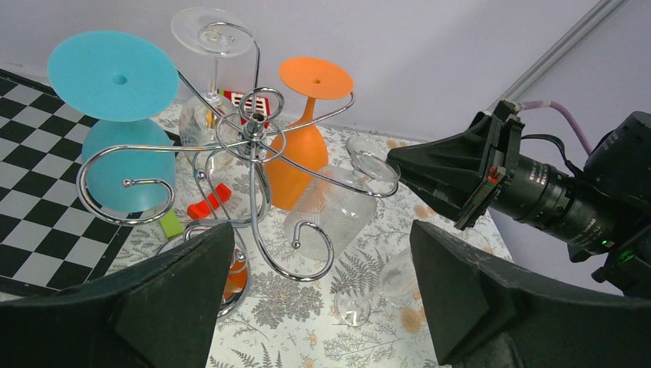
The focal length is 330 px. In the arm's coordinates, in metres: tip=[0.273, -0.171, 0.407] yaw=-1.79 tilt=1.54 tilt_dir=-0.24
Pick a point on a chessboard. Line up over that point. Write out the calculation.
Chessboard: at (60, 244)
Spot straight below the gripper: below the image
Error right in the image: about -0.212 m
Error up in the image: about 0.127 m
Image right, in the arm's axes = (cos(yaw), sin(yaw)) = (cos(-1.79), sin(-1.79)) = (-0.217, -0.976)
Image up, in the arm's axes = (-sin(yaw), cos(yaw)) = (0.976, -0.217)
Move = error right * image right + error up * image up = -0.212 * (-0.217, -0.976) + 0.127 * (0.976, -0.217) = (0.170, 0.179) m
New position = tip + move = (0.273, -0.171) + (0.170, 0.179) = (0.443, 0.008) m
Length of the move = sqrt(0.170^2 + 0.179^2) = 0.247 m
Lined up before moving (within 0.02 m)? 0.247 >= 0.02, so no
